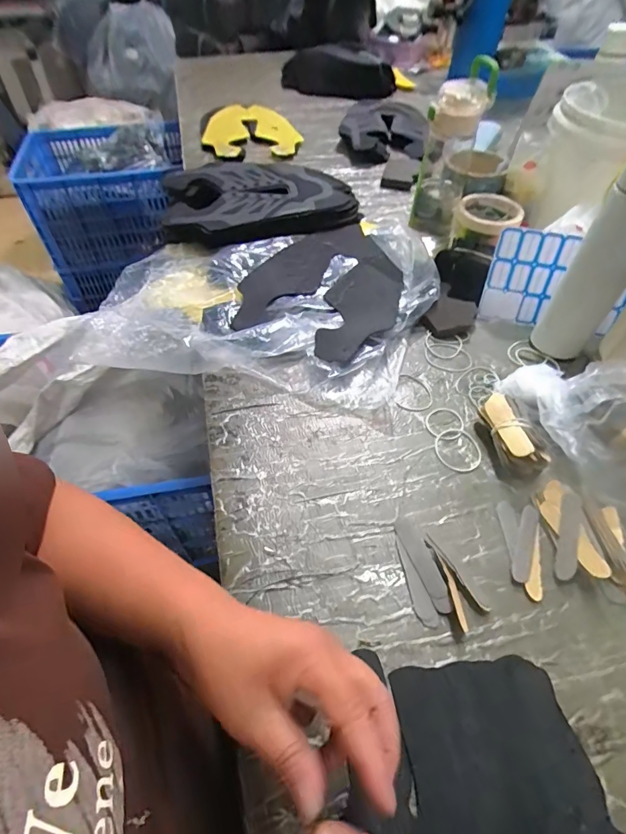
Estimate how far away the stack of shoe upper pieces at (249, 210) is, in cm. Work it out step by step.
Endpoints: (162, 222), (353, 192)
Actual size ~ 32.4 cm
Size in pixels = sqrt((353 - 162)**2 + (222 - 192)**2) = 193 px
Focal length ~ 430 px
Distance = focal length * actual size / size in pixels = 430 * 32.4 / 193 = 72.2 cm
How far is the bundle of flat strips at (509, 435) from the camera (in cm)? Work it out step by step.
Endpoints: (484, 401), (536, 474)
Actual size ~ 9.5 cm
Size in pixels = sqrt((536 - 484)**2 + (474 - 401)**2) = 90 px
Distance = focal length * actual size / size in pixels = 430 * 9.5 / 90 = 45.4 cm
